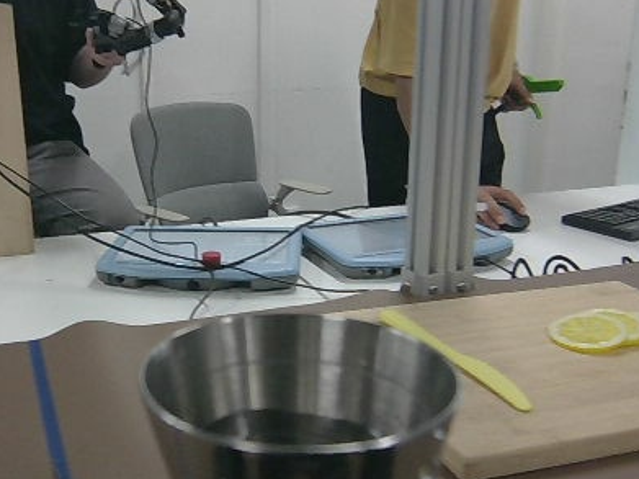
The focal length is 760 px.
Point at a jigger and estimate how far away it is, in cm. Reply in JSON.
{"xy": [299, 425], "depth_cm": 14.6}
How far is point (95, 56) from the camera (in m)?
1.466
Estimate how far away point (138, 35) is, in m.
1.309
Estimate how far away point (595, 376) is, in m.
0.554
